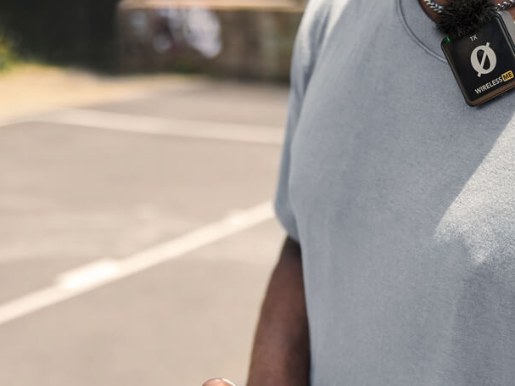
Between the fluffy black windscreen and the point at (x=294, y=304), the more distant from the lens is the point at (x=294, y=304).
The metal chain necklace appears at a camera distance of 88.0 cm.
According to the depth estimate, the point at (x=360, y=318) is 91.0 cm from the camera.
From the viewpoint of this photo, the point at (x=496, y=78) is 84.0 cm away.
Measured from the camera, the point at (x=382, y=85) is 91.5 cm away.
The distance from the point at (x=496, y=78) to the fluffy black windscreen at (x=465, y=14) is 6.1 cm.
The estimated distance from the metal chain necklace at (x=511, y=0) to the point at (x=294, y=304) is 32.9 cm.
